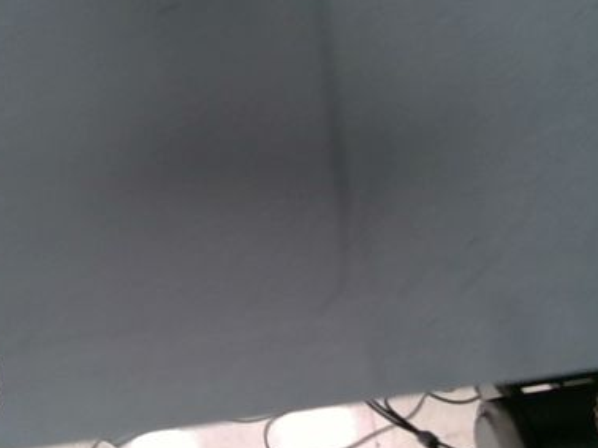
Comparing the point at (250, 406) with the point at (589, 5), the nearer to the camera is the point at (589, 5).
The point at (545, 154) appears at a camera distance of 21.3 centimetres.
The distance from the camera to the point at (597, 106) comes out to 20.6 centimetres.
From the viewpoint of this photo, the point at (157, 284) is 22.0 centimetres away.
The point at (127, 236) has a depth from the camera of 20.8 centimetres.
